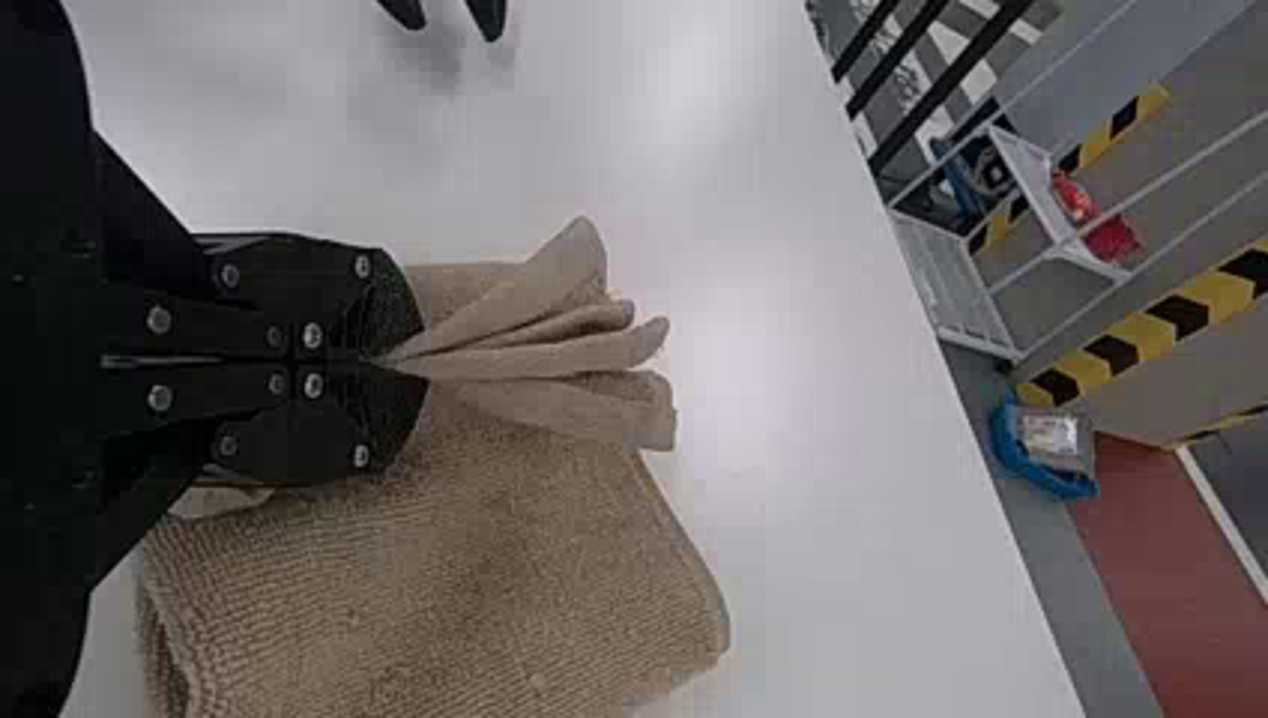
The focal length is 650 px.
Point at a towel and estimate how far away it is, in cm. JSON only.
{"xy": [476, 584], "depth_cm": 23.6}
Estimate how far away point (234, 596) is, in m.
0.195
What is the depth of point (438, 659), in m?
0.217
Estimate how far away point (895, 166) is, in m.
2.689
